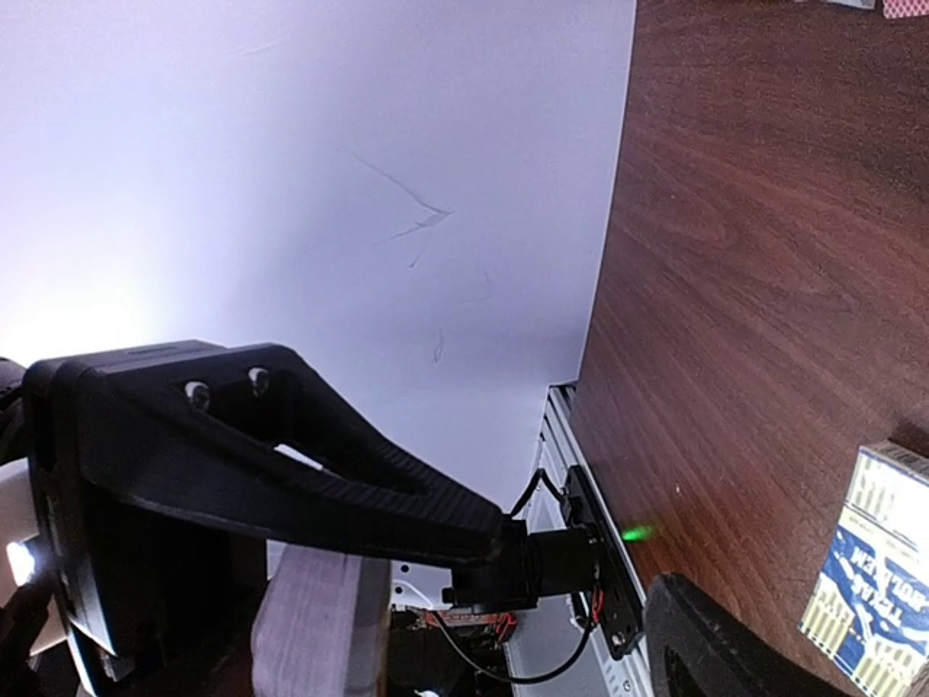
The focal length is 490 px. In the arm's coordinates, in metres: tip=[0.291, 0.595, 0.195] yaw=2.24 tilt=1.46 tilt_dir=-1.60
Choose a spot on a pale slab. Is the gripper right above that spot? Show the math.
Pale slab: pixel (305, 626)
Going straight down, the gripper lands at: (479, 609)
Error right in the picture ≈ 0.024 m, after correcting for the viewing angle (in raw pixels, the point is left of the landing spot)
Error up in the picture ≈ 0.003 m
Picture right, in the arm's axes = (cos(yaw), sin(yaw)) = (cos(2.24), sin(2.24)) = (-0.620, 0.784)
Picture up, in the arm's axes = (-sin(yaw), cos(yaw)) = (-0.784, -0.620)
Move = error right × picture right + error up × picture up = 0.024 × (-0.620, 0.784) + 0.003 × (-0.784, -0.620) = (-0.017, 0.017) m
Goal = tip + move = (0.291, 0.595) + (-0.017, 0.017) = (0.274, 0.612) m
Length of the move = √((-0.017)² + 0.017²) = 0.024 m
Lined up (within 0.02 m)? 0.024 ≥ 0.02, so no
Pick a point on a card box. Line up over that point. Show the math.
Card box: pixel (871, 581)
Going straight down, the gripper lands at: (479, 609)
Error right in the picture ≈ -0.024 m, after correcting for the viewing angle (in raw pixels, the point is right of the landing spot)
Error up in the picture ≈ -0.026 m, after correcting for the viewing angle (in raw pixels, the point is above the landing spot)
Picture right, in the arm's axes = (cos(yaw), sin(yaw)) = (cos(2.24), sin(2.24)) = (-0.620, 0.784)
Picture up, in the arm's axes = (-sin(yaw), cos(yaw)) = (-0.784, -0.620)
Move = error right × picture right + error up × picture up = -0.024 × (-0.620, 0.784) + (-0.026) × (-0.784, -0.620) = (0.035, -0.003) m
Goal = tip + move = (0.291, 0.595) + (0.035, -0.003) = (0.326, 0.592) m
Length of the move = √(0.035² + (-0.003)²) = 0.035 m
Lined up before the move (within 0.02 m)? 0.035 ≥ 0.02, so no
